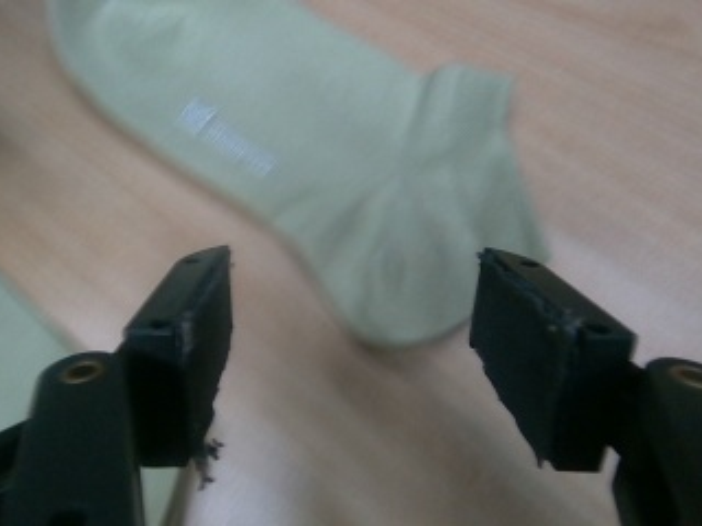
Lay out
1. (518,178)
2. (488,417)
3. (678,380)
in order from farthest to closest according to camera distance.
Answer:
(518,178)
(488,417)
(678,380)

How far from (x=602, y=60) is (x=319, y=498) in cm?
17.7

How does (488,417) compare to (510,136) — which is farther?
(510,136)

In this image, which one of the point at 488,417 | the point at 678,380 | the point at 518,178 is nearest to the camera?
the point at 678,380

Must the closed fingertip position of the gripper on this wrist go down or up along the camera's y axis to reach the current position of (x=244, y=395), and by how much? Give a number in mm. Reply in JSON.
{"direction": "down", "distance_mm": 34}

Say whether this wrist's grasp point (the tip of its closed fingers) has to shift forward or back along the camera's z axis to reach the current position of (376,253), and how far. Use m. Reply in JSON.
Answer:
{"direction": "forward", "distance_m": 0.043}

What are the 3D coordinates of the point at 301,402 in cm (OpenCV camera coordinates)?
(-1.5, 4.2, 14.2)

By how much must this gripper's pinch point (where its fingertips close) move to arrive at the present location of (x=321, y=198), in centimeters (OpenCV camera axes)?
(-0.8, -2.8, 4.8)

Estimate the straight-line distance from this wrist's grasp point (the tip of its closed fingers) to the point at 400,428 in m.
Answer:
0.053

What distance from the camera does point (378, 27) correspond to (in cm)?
18.2

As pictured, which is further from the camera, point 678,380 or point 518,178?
point 518,178

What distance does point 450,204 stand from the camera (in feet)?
0.531

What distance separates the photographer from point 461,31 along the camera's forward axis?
0.599ft

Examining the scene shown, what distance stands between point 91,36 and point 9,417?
14.4cm

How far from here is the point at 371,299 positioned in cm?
15.1

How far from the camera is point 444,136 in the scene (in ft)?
0.555

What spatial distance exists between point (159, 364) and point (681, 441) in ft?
0.218

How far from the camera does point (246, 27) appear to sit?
0.181 meters

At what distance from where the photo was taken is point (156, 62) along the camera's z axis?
17.6 cm

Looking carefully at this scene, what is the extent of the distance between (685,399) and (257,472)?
0.108m

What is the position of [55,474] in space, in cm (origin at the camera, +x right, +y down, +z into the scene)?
(-3.0, 2.2, 4.6)

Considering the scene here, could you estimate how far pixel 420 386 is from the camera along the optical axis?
0.473ft

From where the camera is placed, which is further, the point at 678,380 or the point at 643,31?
the point at 643,31

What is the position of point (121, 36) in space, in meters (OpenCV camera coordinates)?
(-0.091, -0.090, 0.179)

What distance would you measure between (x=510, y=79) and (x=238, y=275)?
119 millimetres

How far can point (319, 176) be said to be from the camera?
16.4 cm
